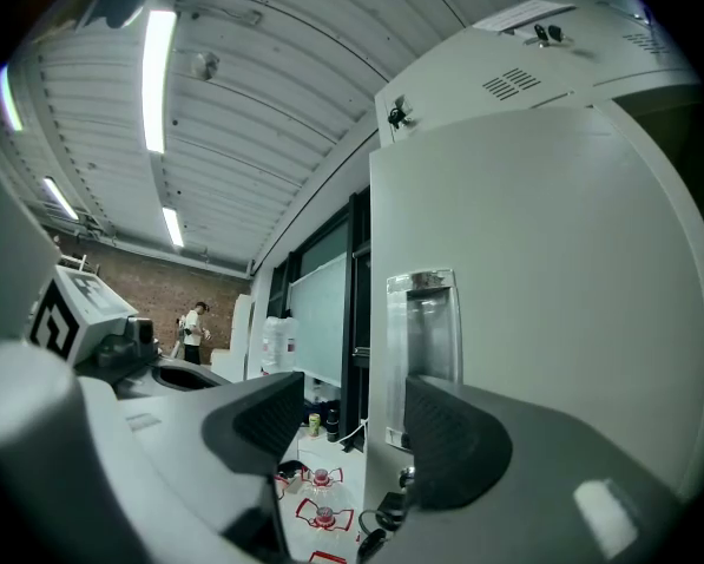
The distance between the lens and the point at [309, 242] is 2.60 m.
Relative to the camera, the point at [315, 244] sits at a depth of 2.57 m.
The distance from the camera to the point at [341, 187] is 1.68 m.
The point at [347, 332] has a depth from the camera of 1.28 m.
The camera is separated from the point at [274, 225] by 2.76 m.
The distance from the camera to the point at [289, 306] is 2.70 m.
The Euclidean distance from the point at [274, 225] to the point at [315, 244] measures 0.86 m.
